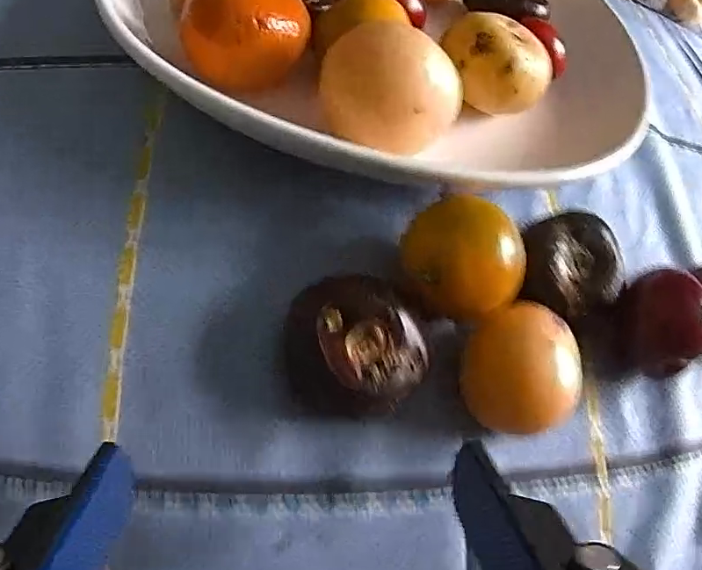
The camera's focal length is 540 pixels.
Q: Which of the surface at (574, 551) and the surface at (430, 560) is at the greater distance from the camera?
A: The surface at (430, 560) is farther.
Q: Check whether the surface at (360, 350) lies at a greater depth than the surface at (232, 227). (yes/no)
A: No
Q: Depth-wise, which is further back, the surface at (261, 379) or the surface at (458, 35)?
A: The surface at (458, 35), I'd say.
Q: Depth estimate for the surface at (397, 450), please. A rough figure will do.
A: Depth: 15 cm.
